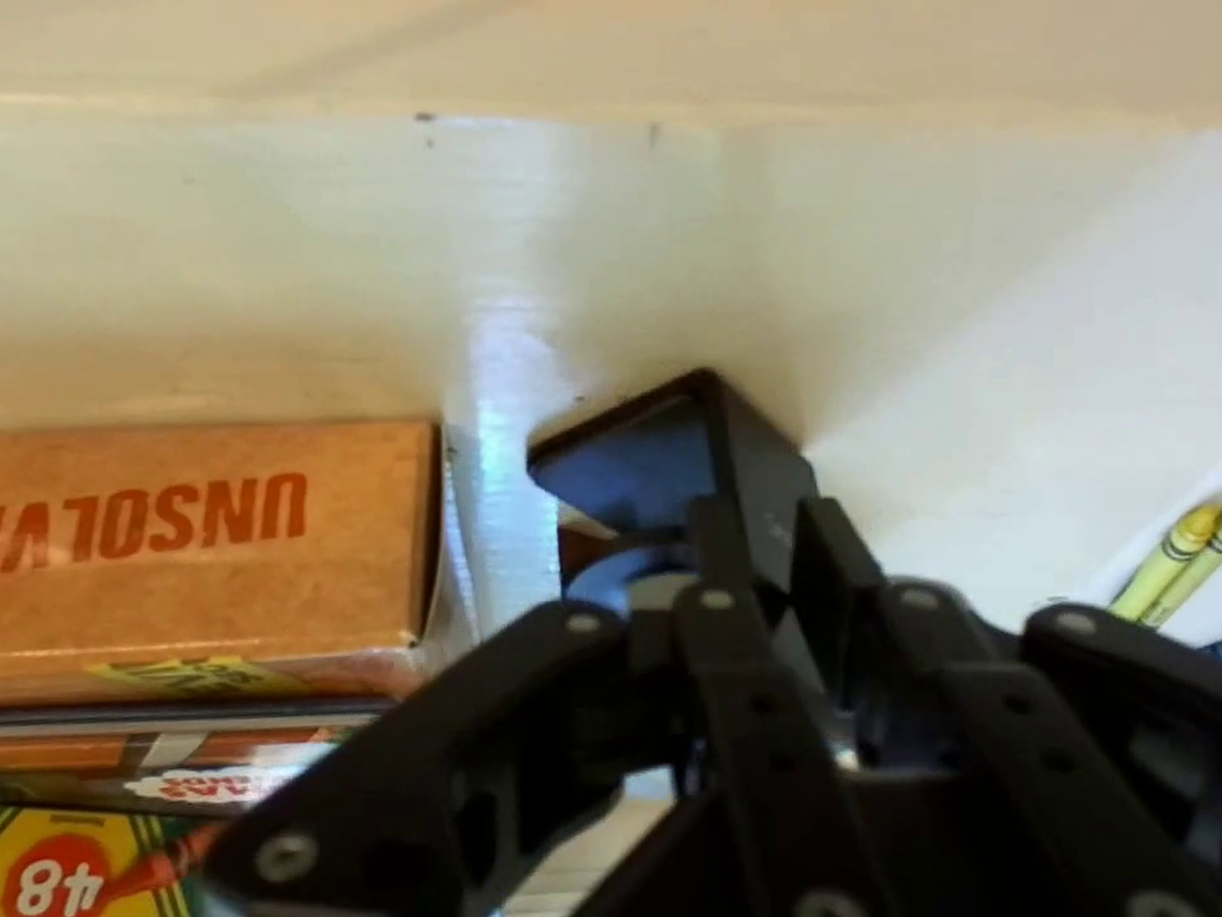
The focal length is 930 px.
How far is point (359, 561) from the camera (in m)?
0.179
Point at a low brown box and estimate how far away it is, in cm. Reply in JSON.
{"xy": [281, 562], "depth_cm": 17.9}
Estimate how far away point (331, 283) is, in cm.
16.6
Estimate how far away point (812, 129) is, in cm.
14.6
